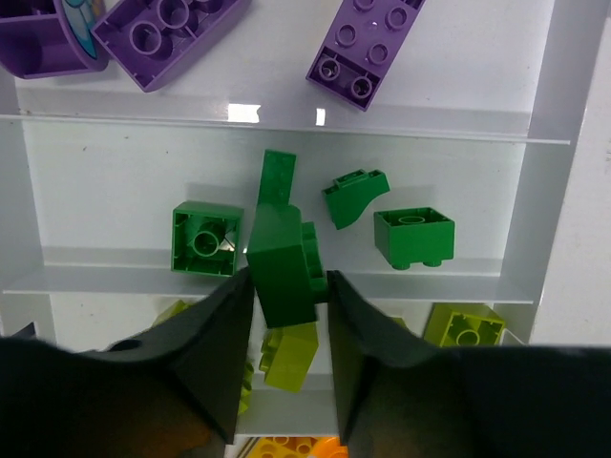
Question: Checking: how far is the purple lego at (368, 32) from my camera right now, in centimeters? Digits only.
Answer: 16.2

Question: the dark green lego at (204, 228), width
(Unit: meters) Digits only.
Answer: 0.032

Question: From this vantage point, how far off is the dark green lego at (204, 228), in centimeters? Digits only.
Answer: 18.3

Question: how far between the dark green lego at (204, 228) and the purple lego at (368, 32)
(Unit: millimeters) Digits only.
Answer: 117

